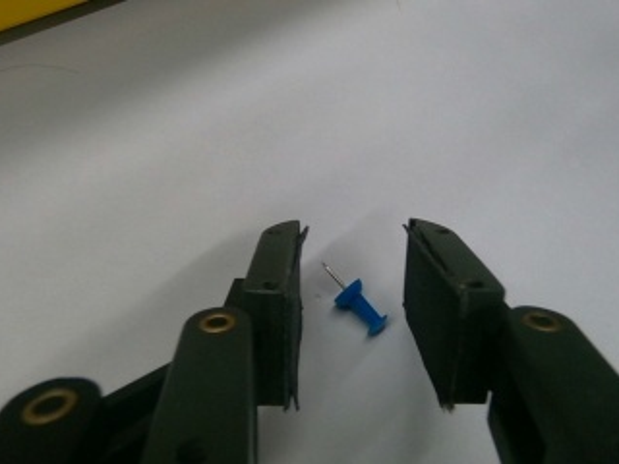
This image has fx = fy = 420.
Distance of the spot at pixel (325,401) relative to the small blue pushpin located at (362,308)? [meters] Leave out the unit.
0.025
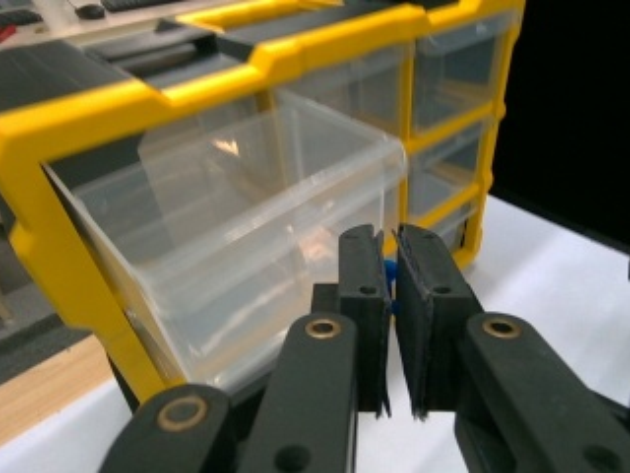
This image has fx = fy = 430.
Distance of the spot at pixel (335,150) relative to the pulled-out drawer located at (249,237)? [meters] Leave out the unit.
0.087
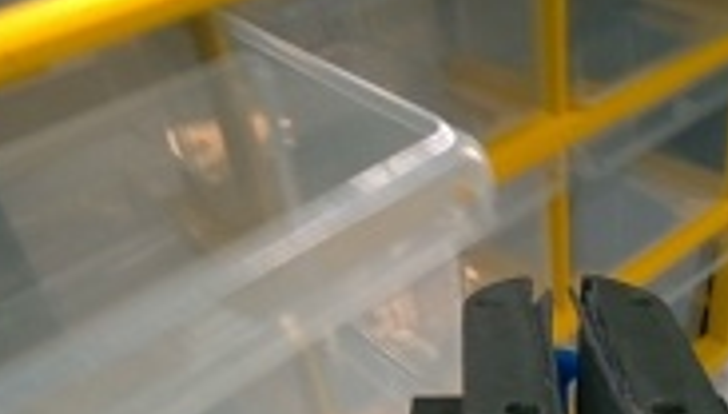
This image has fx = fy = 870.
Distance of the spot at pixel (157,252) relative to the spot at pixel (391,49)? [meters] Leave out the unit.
0.101
